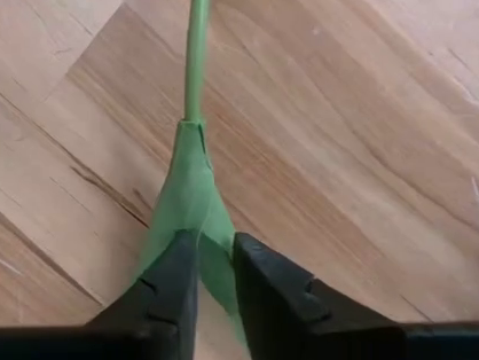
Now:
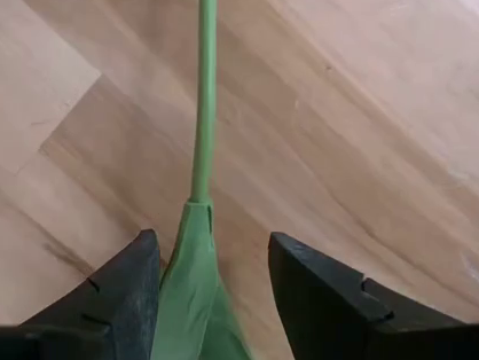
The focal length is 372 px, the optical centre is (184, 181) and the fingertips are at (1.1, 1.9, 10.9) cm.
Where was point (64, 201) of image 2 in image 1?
[88, 125]
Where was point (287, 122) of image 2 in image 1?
[304, 49]
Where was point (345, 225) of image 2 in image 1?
[357, 153]
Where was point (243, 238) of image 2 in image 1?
[256, 163]
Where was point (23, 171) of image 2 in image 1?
[50, 97]
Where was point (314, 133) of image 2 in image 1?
[331, 60]
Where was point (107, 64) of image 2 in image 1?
out of view
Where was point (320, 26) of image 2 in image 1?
out of view
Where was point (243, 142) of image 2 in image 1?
[259, 69]
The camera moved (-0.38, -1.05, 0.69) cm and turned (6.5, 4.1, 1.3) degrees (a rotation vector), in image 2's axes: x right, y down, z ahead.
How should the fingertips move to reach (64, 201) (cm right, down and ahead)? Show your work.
Match in image 1: (88, 125)
Lens distortion: small
Without the rotation = (88, 125) rotated by (-6.5, -4.1, -1.3) degrees = (59, 169)
Parallax in y = 169 - 201 = -32 px
Pixels from centre = 169 - 181 = -12 px
Depth = (focal length × move down - pixels from centre × move ahead) / parallax = (372 × (-1.05) - (-12) × 0.69) / (-32) = (-390.6 - (-8.28)) / (-32) = -382.32 / (-32) = 11.9 cm
Right of the camera = (x - centre x) × depth / focal length = (64 - 184) × 11.9 / 372 = -3.8 cm
Down from the camera = (y - centre y) × depth / focal length = (201 - 181) × 11.9 / 372 = 0.6 cm
Offset = (right, down, depth) - fingertips = (-3.8, 0.6, 11.9) - (1.1, 1.9, 10.9) = (-4.9, -1.3, 1.0) cm
Between the fingers? maybe
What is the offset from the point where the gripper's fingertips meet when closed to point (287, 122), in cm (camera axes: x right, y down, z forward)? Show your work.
Match in image 1: (304, 49)
Lens distortion: small
Without the rotation = (304, 49) rotated by (-6.5, -4.1, -1.3) degrees = (269, 95)
Parallax in y = 95 - 122 = -27 px
Pixels from centre = 95 - 181 = -86 px
Depth = (focal length × move down - pixels from centre × move ahead) / parallax = (372 × (-1.05) - (-86) × 0.69) / (-27) = (-390.6 - (-59.34)) / (-27) = -331.26 / (-27) = 12.3 cm
Right of the camera = (x - centre x) × depth / focal length = (287 - 184) × 12.3 / 372 = 3.4 cm
Down from the camera = (y - centre y) × depth / focal length = (122 - 181) × 12.3 / 372 = -2.0 cm
Offset = (right, down, depth) - fingertips = (3.4, -2.0, 12.3) - (1.1, 1.9, 10.9) = (2.3, -3.9, 1.4) cm
Between the fingers? no
